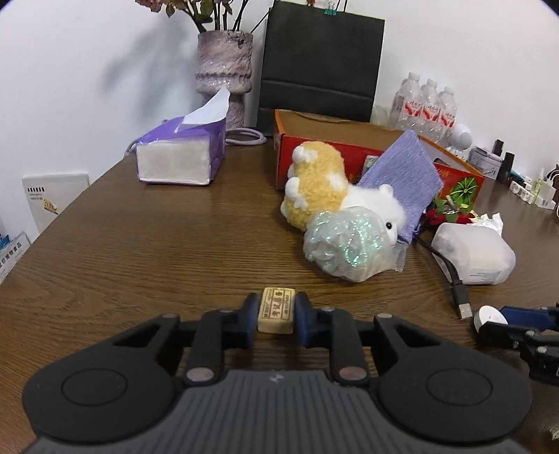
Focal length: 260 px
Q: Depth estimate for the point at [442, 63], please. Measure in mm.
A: I'd estimate 524 millimetres.
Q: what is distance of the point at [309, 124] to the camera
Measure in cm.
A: Roughly 48.7 centimetres from the viewpoint.
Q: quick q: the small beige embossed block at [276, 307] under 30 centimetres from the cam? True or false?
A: True.
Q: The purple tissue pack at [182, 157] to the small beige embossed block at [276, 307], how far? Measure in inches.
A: They're about 8.9 inches apart.
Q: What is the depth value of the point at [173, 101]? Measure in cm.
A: It's 60.9 centimetres away.
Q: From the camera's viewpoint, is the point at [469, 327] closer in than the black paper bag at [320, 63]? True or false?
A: True.
